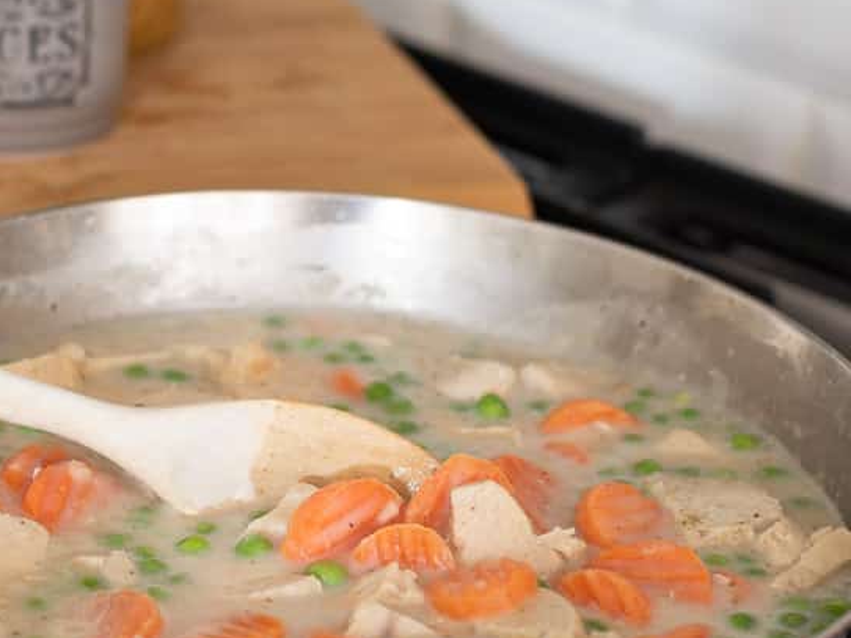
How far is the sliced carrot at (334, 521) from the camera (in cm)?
90.7
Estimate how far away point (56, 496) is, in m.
0.926
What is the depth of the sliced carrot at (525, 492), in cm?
94.5
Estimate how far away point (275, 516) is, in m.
0.910
